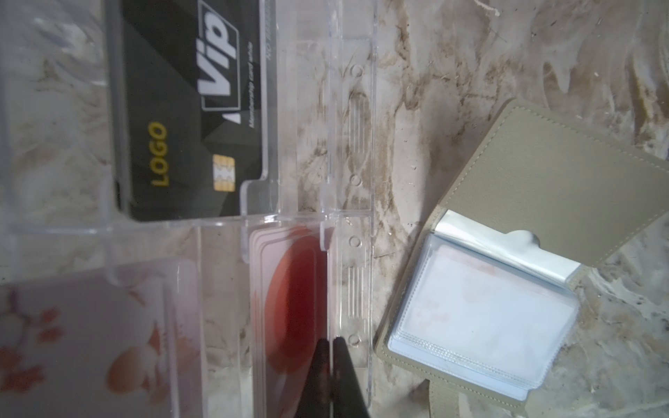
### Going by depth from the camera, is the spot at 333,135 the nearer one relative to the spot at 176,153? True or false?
false

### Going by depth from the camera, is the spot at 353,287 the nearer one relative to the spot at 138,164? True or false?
false

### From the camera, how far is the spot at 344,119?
14.2 cm or so.

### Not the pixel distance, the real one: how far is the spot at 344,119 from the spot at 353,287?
About 9.7 cm.

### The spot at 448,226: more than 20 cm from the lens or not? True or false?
false

